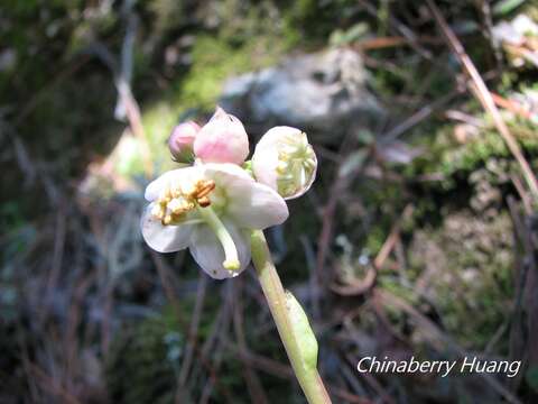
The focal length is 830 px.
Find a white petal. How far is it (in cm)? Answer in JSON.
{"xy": [248, 198], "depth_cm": 7.7}
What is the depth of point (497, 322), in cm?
10.2
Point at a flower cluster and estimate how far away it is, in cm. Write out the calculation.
Location: (224, 191)
Opposite edges: (152, 247), (303, 132)
Size in the image = √((303 − 152)² + (247 − 132)²) = 190 px
Physical size ≈ 1.8 cm
Distance = focal length × physical size ÷ size in the image = 830 × 1.8 ÷ 190 = 7.9 cm
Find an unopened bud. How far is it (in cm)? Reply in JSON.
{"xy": [285, 162], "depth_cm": 7.7}
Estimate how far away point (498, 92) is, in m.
0.115
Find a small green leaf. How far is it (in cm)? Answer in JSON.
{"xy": [302, 332], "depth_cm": 7.4}
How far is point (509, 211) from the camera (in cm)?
10.7
